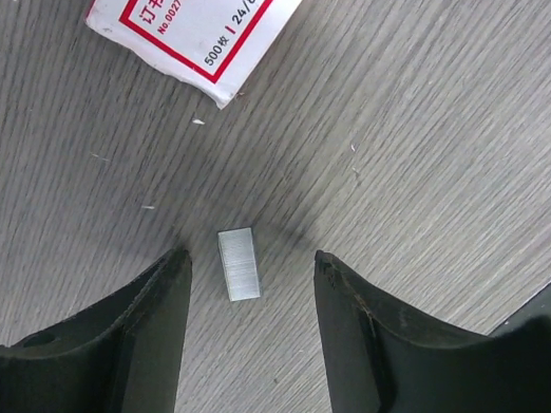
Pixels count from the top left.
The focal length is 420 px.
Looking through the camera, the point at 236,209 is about 0.142 m away.
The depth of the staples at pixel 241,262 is 0.156 m.
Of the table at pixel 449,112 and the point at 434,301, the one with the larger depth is the point at 434,301.
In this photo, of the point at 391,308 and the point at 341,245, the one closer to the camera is the point at 391,308.
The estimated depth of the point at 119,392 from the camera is 0.070 m.
